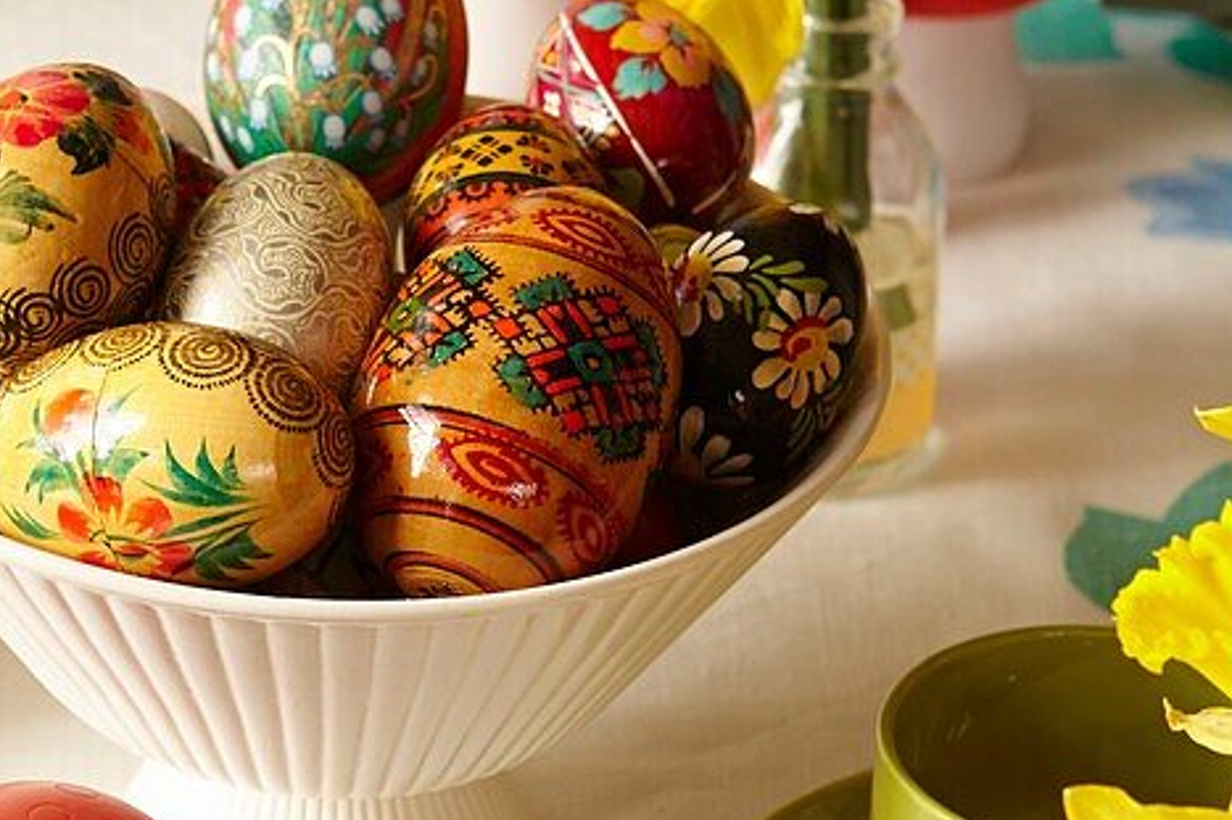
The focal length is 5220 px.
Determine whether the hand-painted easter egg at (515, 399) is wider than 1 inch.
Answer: yes
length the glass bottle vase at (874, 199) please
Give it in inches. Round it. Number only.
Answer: 5
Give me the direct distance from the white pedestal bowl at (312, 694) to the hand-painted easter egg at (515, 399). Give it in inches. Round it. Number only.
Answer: 3
